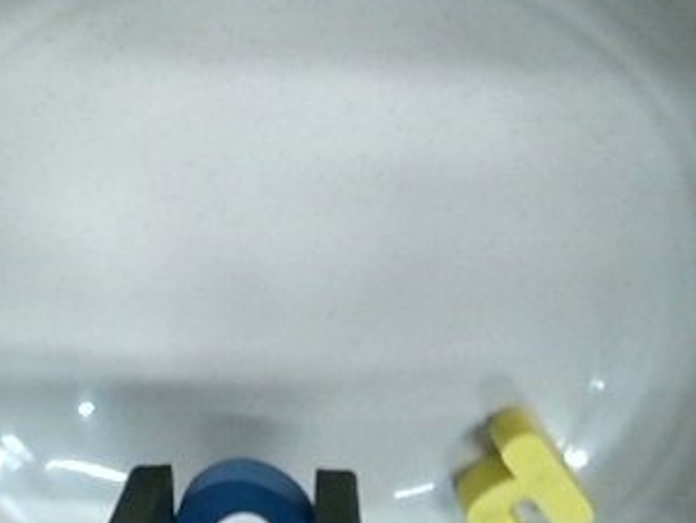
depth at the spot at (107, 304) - 15.7 cm
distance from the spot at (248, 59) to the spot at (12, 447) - 8.9 cm
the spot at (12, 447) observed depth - 17.0 cm
